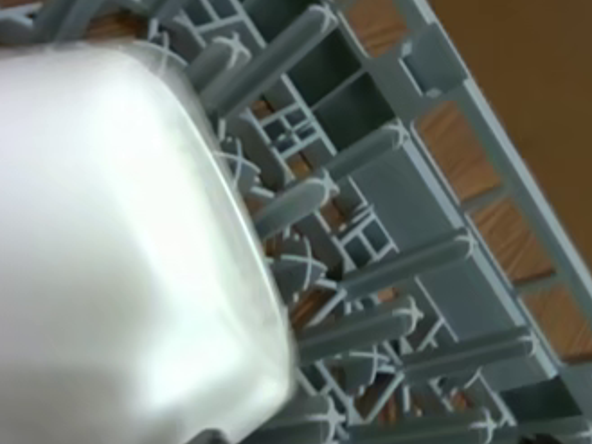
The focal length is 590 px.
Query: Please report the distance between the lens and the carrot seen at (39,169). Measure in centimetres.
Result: no carrot in view
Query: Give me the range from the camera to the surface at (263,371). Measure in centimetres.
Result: 13.3cm
